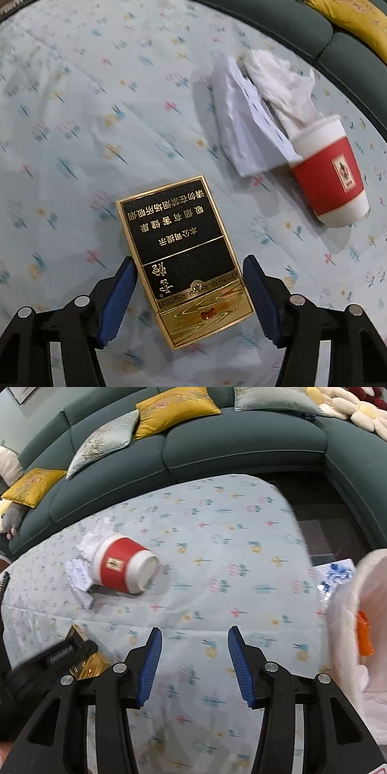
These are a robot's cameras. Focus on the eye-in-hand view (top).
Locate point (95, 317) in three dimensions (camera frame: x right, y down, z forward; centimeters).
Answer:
(-3.7, 4.6, 6.3)

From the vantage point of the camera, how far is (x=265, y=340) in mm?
130

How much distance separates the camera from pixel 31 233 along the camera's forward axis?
0.124m

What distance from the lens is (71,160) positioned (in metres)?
0.145

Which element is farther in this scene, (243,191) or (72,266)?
(243,191)

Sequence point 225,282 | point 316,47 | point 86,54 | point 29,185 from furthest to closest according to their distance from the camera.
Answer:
1. point 316,47
2. point 86,54
3. point 29,185
4. point 225,282

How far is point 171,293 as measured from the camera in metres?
0.106

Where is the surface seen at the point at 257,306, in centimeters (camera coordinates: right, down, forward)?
(3.0, 5.2, 8.6)

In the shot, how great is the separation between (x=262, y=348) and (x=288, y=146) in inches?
6.11

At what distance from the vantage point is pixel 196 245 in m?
0.115

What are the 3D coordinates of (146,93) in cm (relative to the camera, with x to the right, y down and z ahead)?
(-4.1, -9.0, 17.3)

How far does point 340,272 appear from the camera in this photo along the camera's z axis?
0.509 feet

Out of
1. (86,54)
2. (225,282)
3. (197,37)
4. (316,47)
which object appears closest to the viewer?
(225,282)

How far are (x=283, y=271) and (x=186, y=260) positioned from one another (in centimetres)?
8.6

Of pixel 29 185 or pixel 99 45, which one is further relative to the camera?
pixel 99 45

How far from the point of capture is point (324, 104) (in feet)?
0.701

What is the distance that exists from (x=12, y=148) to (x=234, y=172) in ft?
0.654

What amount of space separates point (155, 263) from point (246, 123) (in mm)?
114

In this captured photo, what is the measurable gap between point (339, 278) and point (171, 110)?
217 millimetres

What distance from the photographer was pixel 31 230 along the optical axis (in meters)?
0.125

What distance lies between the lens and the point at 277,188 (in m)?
0.167

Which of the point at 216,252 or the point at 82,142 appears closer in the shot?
the point at 216,252
